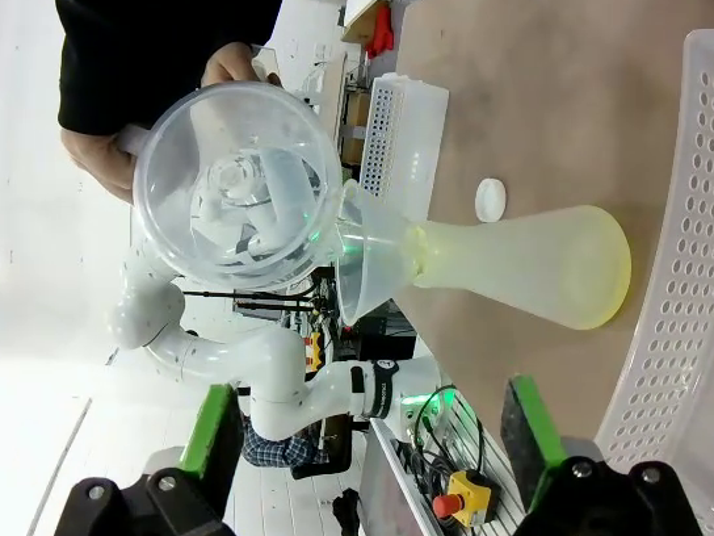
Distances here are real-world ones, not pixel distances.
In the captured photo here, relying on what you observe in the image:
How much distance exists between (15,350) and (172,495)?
16.534 feet

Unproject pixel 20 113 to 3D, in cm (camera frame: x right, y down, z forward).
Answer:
(-338.9, -154.2, 373.1)

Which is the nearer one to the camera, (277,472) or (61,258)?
(277,472)

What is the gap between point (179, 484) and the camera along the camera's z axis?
0.292ft

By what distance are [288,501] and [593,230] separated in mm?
3146

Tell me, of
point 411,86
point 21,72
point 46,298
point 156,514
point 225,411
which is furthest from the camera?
point 46,298

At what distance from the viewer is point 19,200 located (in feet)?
13.051

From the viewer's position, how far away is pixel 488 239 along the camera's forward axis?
0.318 m

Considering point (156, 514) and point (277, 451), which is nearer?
point (156, 514)

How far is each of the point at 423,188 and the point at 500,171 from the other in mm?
212

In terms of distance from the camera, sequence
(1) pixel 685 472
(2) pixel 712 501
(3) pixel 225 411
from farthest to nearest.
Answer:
(1) pixel 685 472
(2) pixel 712 501
(3) pixel 225 411

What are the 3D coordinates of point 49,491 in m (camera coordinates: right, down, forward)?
(-2.051, 1.505, 2.437)

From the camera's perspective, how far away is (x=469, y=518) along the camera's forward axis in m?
0.698

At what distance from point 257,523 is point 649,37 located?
123.00 inches

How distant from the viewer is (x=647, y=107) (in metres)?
0.310

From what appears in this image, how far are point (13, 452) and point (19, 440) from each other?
0.491 ft

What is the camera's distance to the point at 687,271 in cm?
22.5

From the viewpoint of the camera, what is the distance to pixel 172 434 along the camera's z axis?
346.5cm

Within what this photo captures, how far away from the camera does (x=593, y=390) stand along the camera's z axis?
0.361 metres

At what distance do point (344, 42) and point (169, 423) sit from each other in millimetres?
3955

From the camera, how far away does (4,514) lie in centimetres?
206.7

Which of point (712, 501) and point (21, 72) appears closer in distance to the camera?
point (712, 501)

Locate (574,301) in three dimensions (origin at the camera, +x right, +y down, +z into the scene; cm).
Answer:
(16.4, 2.6, 33.1)
